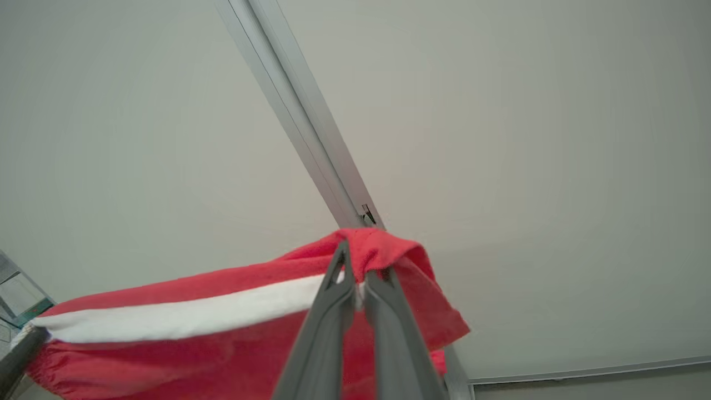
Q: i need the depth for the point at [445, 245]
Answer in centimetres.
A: I'd estimate 41.0cm.
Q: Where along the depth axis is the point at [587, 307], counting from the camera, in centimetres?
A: The camera is 37.0cm from the point at [587, 307].
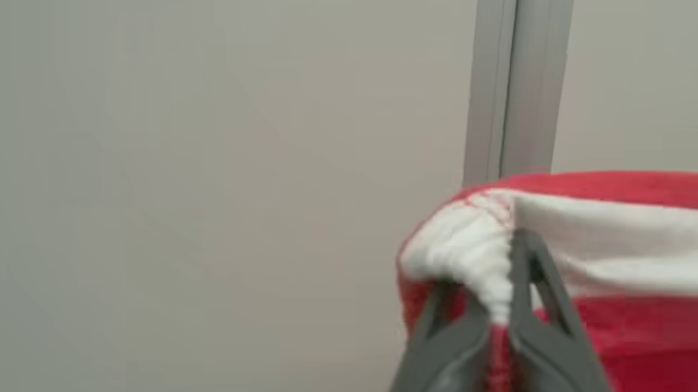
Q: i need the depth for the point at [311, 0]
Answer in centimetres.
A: I'd estimate 35.3cm.
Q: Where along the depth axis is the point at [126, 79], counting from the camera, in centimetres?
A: The camera is 34.2cm from the point at [126, 79].
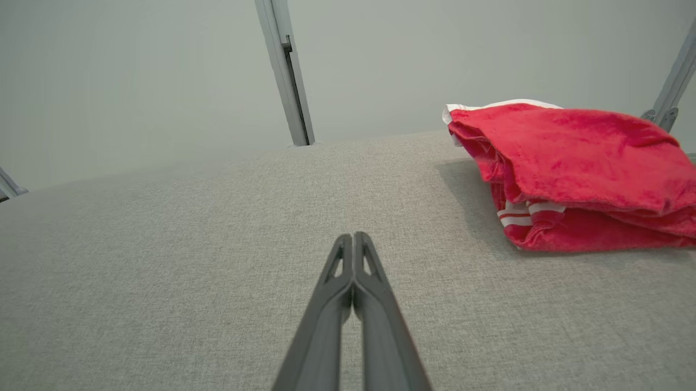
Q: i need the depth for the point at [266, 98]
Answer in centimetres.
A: I'd estimate 71.3cm.
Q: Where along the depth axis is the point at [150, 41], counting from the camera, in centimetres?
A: The camera is 63.2cm from the point at [150, 41].
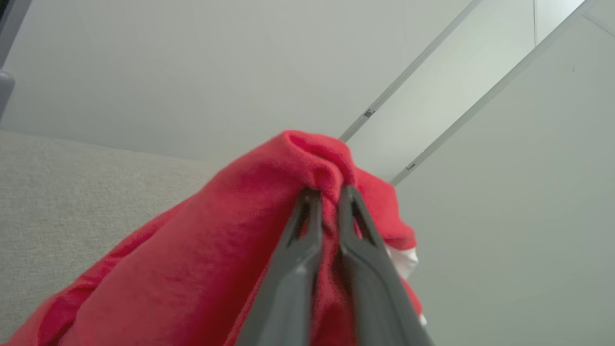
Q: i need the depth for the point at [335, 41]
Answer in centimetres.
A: I'd estimate 90.2cm.
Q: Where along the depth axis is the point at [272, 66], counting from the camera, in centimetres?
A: The camera is 86.4cm from the point at [272, 66].
